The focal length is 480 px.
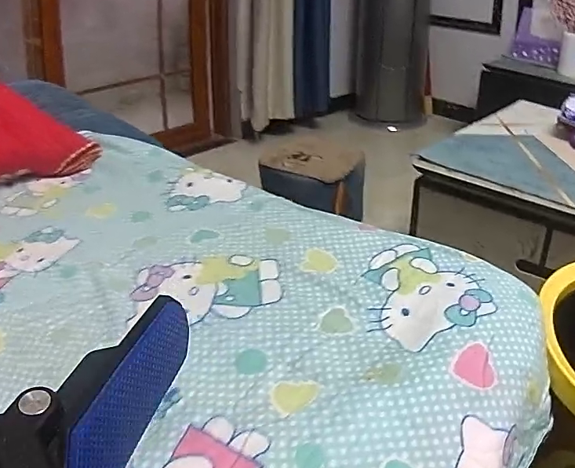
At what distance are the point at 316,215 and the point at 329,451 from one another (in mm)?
272

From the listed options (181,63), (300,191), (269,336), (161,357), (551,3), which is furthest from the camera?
(181,63)

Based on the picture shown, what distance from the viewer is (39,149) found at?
529 mm

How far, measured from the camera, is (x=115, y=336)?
31.8cm

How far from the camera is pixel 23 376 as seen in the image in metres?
0.278

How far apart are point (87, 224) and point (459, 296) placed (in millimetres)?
352

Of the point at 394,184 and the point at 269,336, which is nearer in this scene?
the point at 269,336

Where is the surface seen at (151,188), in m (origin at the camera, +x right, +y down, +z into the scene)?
(-0.153, -0.046, 0.523)

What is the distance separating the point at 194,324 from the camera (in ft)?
1.094

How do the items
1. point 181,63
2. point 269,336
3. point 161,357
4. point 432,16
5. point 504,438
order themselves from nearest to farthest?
point 161,357 < point 504,438 < point 269,336 < point 181,63 < point 432,16

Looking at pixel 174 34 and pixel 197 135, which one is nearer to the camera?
pixel 174 34

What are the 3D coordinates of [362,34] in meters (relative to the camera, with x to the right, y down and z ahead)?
(0.369, -1.038, 2.346)

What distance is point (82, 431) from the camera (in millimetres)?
75

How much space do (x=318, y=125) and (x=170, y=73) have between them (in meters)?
0.817

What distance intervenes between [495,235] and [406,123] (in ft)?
5.572

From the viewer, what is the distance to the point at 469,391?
0.852 feet

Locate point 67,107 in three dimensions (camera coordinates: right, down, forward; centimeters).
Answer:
(-58.3, -30.2, 113.6)

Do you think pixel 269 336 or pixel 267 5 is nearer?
pixel 269 336

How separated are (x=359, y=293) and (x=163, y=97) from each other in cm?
201.7

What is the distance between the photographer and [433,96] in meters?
2.595

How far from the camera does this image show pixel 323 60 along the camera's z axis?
2.235m

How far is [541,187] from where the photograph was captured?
82.7cm

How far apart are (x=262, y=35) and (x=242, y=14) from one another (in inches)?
5.60
